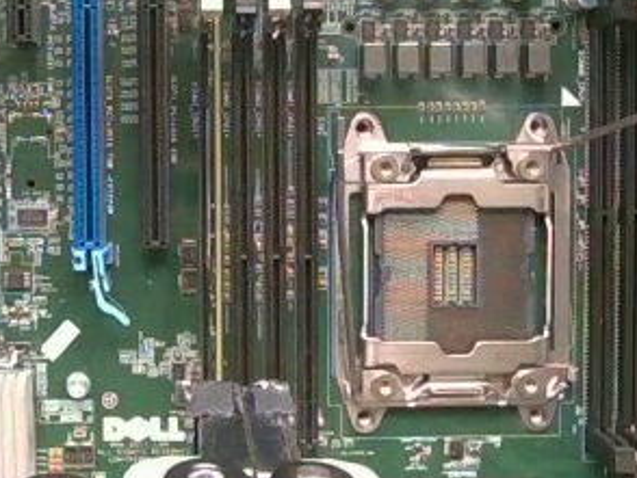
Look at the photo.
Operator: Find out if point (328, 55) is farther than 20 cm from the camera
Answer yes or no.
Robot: Yes.
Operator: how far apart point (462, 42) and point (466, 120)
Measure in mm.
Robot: Roughly 25 mm in a straight line.
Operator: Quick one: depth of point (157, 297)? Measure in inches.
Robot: Maybe 10.9 in.
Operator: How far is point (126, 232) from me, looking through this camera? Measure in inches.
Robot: About 10.7 in.
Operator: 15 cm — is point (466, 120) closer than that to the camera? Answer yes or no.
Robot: No.
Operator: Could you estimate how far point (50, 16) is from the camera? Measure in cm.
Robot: Looks like 25.9 cm.
